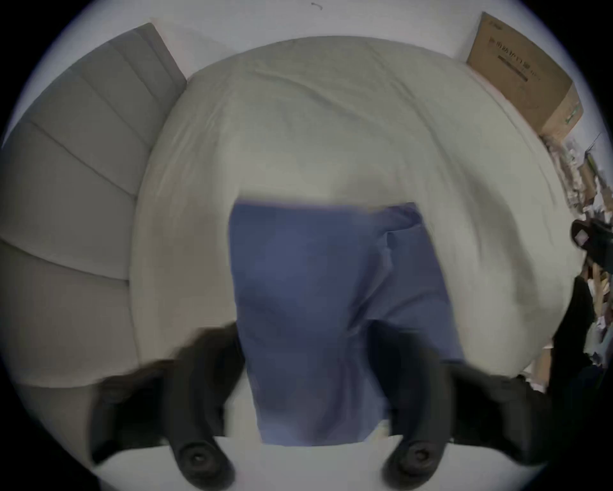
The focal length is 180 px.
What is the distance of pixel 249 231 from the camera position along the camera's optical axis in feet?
0.620

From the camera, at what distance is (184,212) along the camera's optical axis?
0.207 m

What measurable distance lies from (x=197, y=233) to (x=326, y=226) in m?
0.154

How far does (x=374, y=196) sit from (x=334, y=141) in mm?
93

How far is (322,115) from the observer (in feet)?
0.737

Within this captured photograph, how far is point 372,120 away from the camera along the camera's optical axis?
0.711ft

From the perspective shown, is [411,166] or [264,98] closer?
[411,166]

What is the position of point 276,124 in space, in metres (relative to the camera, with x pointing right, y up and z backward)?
(-0.044, 0.179, -0.227)

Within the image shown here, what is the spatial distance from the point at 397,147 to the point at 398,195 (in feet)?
0.257

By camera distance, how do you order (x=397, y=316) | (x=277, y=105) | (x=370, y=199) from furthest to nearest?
(x=277, y=105) → (x=370, y=199) → (x=397, y=316)

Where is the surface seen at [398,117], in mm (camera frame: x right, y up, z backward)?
(146, 205, -217)

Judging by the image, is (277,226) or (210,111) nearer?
(277,226)

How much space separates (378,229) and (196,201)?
0.227 meters

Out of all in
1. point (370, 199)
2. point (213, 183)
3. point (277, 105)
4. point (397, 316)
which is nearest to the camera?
point (397, 316)

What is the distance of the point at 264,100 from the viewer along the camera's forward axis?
251mm

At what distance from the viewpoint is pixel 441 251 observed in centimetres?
16.6

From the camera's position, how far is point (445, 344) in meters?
0.141

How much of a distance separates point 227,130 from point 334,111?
0.171 meters

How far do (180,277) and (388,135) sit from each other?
333mm

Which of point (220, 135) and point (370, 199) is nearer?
point (370, 199)

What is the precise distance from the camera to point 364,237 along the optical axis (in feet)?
0.583

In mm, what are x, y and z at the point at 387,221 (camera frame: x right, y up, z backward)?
(86, 27, -179)

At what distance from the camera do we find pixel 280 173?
0.668 ft
